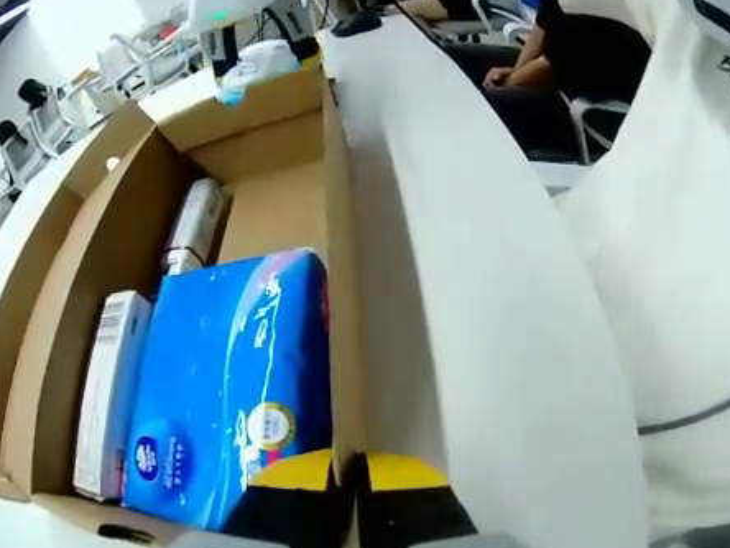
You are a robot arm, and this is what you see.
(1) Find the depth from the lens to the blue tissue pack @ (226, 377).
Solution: about 13.2 centimeters
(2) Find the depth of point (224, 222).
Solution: about 27.4 centimeters
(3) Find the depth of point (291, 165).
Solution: about 29.6 centimeters
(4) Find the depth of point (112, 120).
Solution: about 23.0 centimeters
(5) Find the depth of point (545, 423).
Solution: about 15.1 centimeters
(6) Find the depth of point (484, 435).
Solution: about 15.5 centimeters
